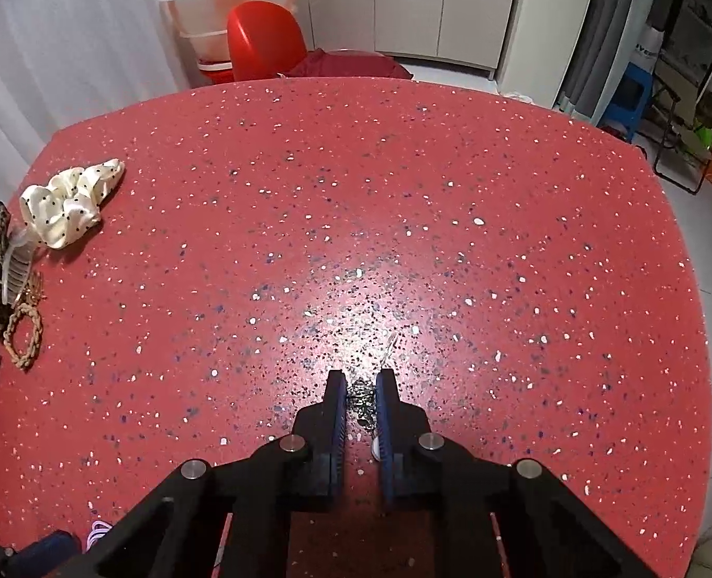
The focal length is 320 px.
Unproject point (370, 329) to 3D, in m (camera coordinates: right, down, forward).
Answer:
(0.006, 0.017, 0.139)

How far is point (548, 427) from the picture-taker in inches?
4.52

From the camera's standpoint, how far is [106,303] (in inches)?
5.89

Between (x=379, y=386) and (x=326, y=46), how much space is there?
5.344ft

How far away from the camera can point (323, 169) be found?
184 mm

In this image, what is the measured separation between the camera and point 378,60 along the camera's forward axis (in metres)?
0.701

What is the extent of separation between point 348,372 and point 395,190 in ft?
0.336

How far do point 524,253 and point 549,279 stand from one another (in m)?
0.019

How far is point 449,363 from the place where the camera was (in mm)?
131

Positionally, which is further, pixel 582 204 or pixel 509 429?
pixel 582 204

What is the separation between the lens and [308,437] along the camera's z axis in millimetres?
84

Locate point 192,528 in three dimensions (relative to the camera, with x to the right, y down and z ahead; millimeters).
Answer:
(-35, 50, 47)

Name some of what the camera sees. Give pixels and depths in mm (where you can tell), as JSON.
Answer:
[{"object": "ring", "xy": [364, 404]}, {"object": "red speckled table", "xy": [419, 205], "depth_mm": 169}]

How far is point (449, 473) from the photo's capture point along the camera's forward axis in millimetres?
65

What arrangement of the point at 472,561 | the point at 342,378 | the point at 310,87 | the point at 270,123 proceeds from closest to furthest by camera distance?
the point at 472,561 → the point at 342,378 → the point at 270,123 → the point at 310,87

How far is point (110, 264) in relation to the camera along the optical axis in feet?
0.531

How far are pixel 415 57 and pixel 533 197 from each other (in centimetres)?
149.1

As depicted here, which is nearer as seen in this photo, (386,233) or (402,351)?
(402,351)
